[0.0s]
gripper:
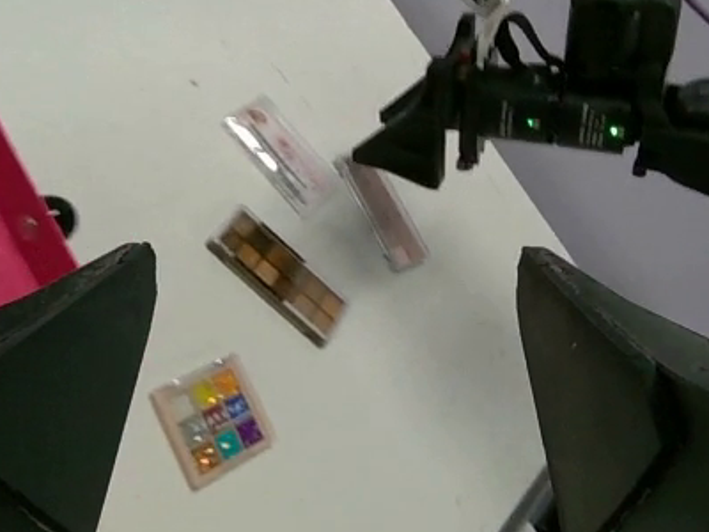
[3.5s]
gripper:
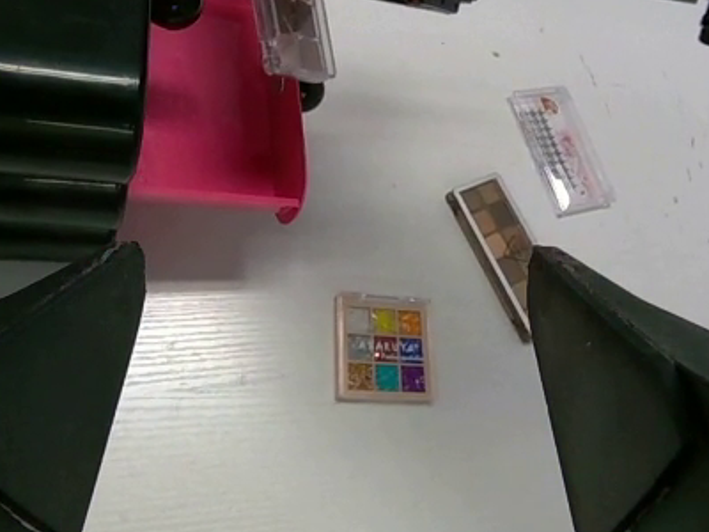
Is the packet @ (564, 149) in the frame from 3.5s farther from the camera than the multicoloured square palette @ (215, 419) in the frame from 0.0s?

Yes.

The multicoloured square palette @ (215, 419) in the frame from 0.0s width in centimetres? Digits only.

7.2

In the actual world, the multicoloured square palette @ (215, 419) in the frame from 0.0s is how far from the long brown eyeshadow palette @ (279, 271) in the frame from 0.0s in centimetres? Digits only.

14.0

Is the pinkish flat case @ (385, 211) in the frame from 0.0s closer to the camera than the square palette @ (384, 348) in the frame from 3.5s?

No.

